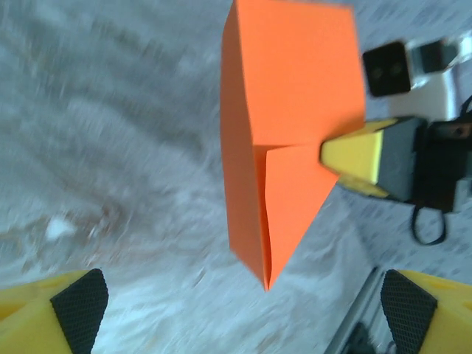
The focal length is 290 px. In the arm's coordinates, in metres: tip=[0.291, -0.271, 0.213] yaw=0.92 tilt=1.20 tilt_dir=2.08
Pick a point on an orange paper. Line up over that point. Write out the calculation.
Orange paper: pixel (292, 85)
Where the gripper would land: (51, 326)
Error right in the image: about 0.044 m
Error up in the image: about 0.134 m
Image right, in the arm's axes = (cos(yaw), sin(yaw)) = (cos(0.92), sin(0.92)) = (0.606, 0.796)
Image up, in the arm's axes = (-sin(yaw), cos(yaw)) = (-0.796, 0.606)
Move = error right * image right + error up * image up = 0.044 * (0.606, 0.796) + 0.134 * (-0.796, 0.606) = (-0.080, 0.116) m
Goal = tip + move = (0.291, -0.271) + (-0.080, 0.116) = (0.211, -0.155) m
Distance to move = sqrt((-0.080)^2 + 0.116^2) = 0.141 m
Lined up to begin with (within 0.02 m)? 0.141 >= 0.02, so no
